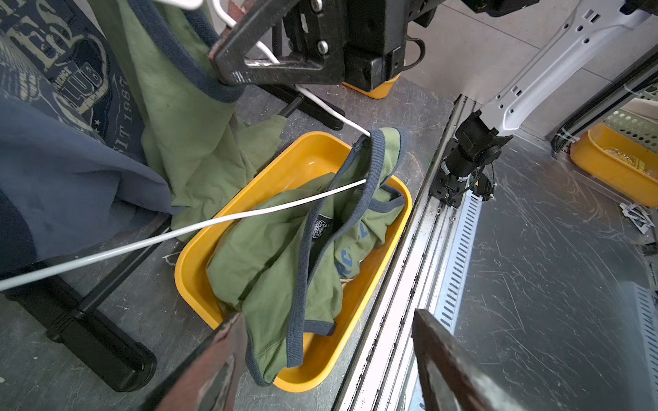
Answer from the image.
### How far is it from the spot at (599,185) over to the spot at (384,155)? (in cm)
76.4 centimetres

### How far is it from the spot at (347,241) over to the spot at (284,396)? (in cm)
21.5 centimetres

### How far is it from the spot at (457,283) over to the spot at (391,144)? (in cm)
32.1 centimetres

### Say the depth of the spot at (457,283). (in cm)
43.2 centimetres

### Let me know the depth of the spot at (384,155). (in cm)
25.4 centimetres

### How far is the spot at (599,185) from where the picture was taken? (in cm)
62.1 centimetres

